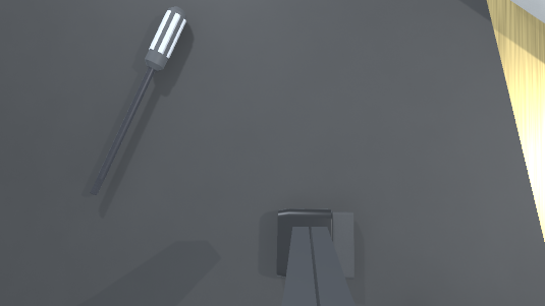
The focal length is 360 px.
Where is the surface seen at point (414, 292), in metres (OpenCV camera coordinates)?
(0.075, 0.074, 0.185)

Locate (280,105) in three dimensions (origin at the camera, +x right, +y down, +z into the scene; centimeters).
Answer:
(0.5, -2.8, 21.2)

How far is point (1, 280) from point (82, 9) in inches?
7.06

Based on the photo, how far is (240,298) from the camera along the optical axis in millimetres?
199

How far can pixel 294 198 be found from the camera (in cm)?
20.2

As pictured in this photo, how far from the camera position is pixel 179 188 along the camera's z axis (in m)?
0.21

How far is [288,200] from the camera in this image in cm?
20.3

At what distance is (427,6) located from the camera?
207 mm

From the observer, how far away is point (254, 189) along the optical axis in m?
0.21

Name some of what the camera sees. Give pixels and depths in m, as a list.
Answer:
- plug (318, 218): 0.188 m

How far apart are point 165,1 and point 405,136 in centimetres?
17.4

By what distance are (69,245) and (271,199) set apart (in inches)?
4.96

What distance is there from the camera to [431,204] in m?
0.19

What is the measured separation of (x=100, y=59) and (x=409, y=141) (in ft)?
0.66

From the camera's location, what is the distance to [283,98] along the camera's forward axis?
21.2 cm
